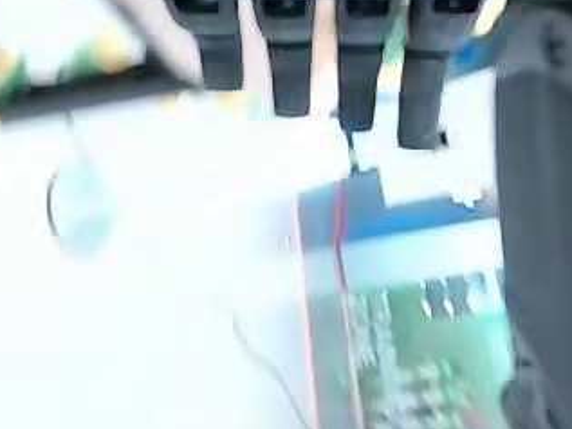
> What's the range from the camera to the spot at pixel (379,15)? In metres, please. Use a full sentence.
The estimated depth of the spot at pixel (379,15) from the camera is 0.099 m.
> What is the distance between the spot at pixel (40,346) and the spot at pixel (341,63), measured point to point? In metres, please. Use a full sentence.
The estimated distance from the spot at pixel (341,63) to the spot at pixel (40,346) is 1.322 m.
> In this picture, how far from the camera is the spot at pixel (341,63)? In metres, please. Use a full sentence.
Measured from the camera, the spot at pixel (341,63) is 0.117 m away.
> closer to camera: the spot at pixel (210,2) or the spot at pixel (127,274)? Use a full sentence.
Between the spot at pixel (210,2) and the spot at pixel (127,274), the lens is nearest to the spot at pixel (210,2).
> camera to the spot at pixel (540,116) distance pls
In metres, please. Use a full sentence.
From the lens, the spot at pixel (540,116) is about 0.077 m away.
